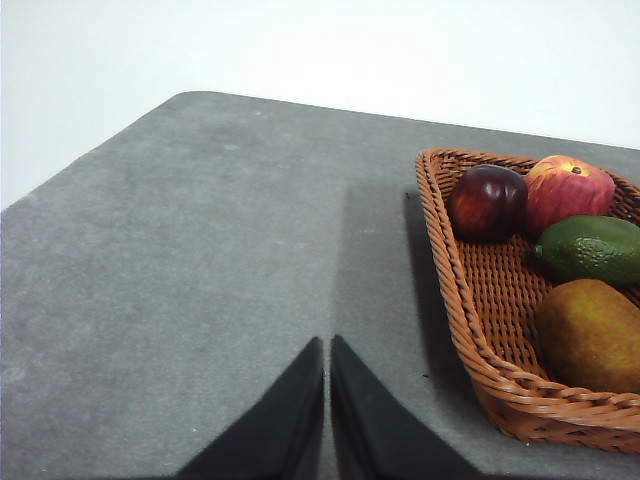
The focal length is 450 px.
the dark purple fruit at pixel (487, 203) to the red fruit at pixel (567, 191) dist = 62 mm
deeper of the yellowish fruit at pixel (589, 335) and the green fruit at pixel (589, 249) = the green fruit
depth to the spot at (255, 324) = 290 mm
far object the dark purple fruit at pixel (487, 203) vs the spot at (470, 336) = the dark purple fruit at pixel (487, 203)
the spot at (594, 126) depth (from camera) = 701 mm
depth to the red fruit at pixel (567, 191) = 358 mm
